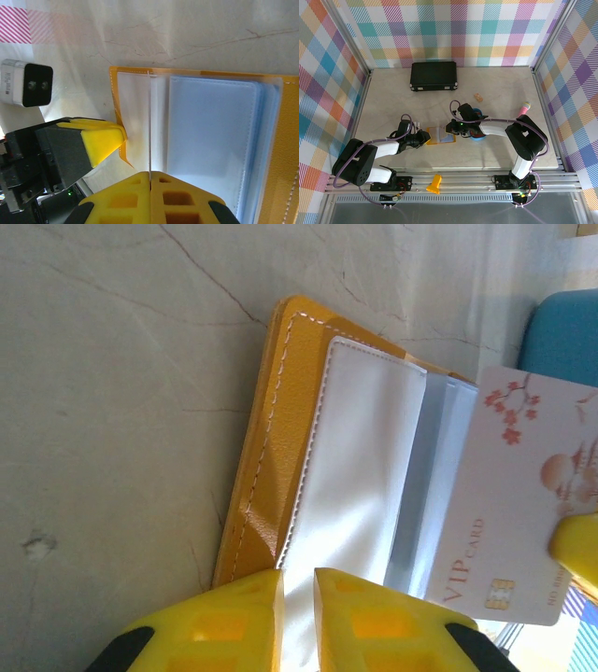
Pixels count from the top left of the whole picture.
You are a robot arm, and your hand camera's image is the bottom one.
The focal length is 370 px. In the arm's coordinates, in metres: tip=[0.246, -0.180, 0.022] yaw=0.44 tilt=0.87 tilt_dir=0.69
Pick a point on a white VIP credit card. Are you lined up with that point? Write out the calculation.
White VIP credit card: pixel (512, 494)
Where the gripper would land if lowered straight down: (295, 587)
Offset right in the image ≈ 0.073 m
Offset up in the image ≈ 0.011 m
Image right, in the arm's axes = (cos(yaw), sin(yaw)) = (cos(0.44), sin(0.44)) = (0.905, 0.426)
Image up, in the arm's axes = (-sin(yaw), cos(yaw)) = (-0.426, 0.905)
Move = offset right · image right + offset up · image up = 0.073 · (0.905, 0.426) + 0.011 · (-0.426, 0.905) = (0.061, 0.041) m
New position = tip + move = (0.246, -0.180) + (0.061, 0.041) = (0.307, -0.139) m
Distance to move = √(0.061² + 0.041²) = 0.073 m
Lined up (within 0.02 m)? 0.073 ≥ 0.02, so no
